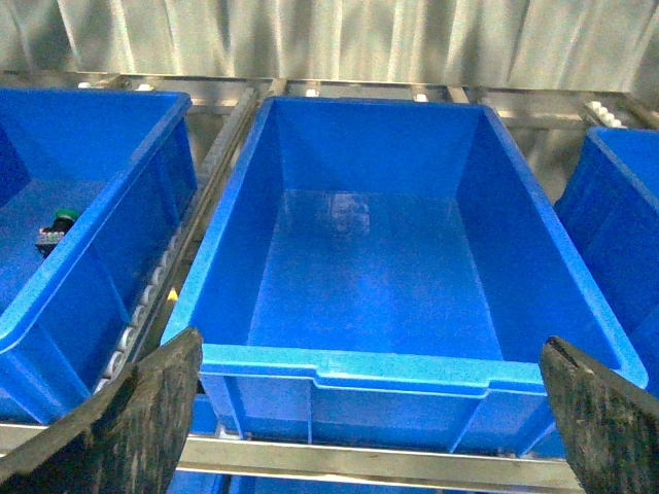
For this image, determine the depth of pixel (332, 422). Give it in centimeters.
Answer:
38 cm
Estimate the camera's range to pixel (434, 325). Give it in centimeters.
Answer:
54 cm
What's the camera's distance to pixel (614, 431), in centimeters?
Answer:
8 cm
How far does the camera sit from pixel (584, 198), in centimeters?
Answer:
59 cm
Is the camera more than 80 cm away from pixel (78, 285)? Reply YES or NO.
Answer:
NO
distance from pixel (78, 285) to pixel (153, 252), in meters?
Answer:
0.18 m
